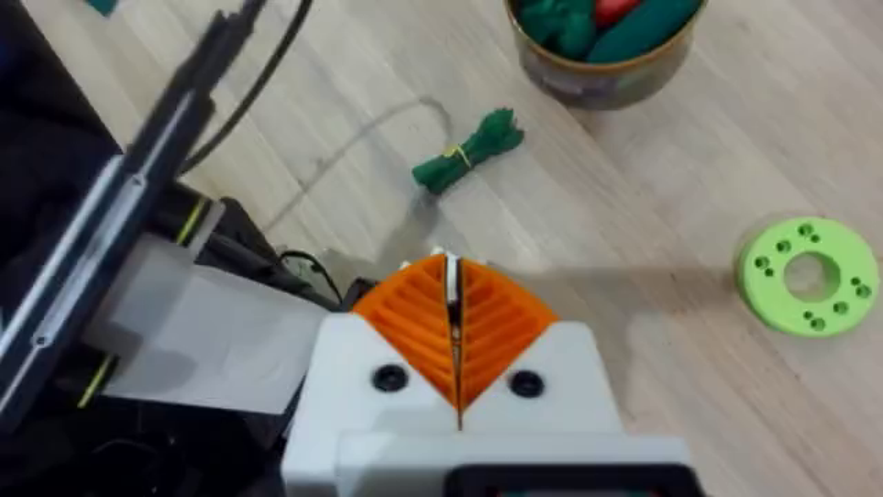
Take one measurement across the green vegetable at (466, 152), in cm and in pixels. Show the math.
Real size ≈ 9.7 cm
Opposite edges: (418, 183), (515, 122)
Size in pixels = √((515 − 418)² + (183 − 122)²) = 115 px
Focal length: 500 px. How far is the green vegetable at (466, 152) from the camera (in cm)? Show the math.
Depth = focal length × real size / size in pixels = 500 × 9.7 / 115 = 42.2 cm
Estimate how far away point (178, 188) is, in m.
0.171
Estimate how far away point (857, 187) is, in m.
0.385
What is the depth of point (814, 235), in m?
0.372
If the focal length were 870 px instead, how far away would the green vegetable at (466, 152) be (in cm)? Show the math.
Depth = focal length × real size / size in pixels = 870 × 9.7 / 115 = 73.4 cm
